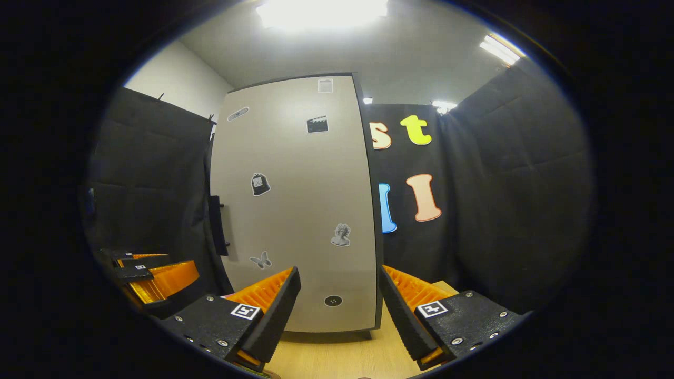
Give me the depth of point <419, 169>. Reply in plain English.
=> Point <419, 169> sits 842 mm from the camera.
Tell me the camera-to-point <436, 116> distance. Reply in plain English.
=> Relative to the camera, point <436, 116> sits at a depth of 911 mm.
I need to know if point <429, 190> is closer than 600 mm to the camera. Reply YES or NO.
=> NO.
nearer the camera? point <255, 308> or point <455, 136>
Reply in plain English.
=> Between point <255, 308> and point <455, 136>, the one that comes first in depth is point <255, 308>.
